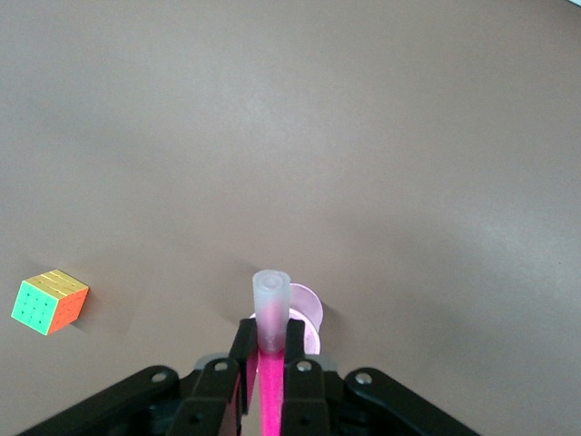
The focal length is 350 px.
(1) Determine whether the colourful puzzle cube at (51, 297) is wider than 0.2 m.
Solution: No
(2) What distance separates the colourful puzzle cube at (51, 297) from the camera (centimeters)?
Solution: Approximately 47.2 cm
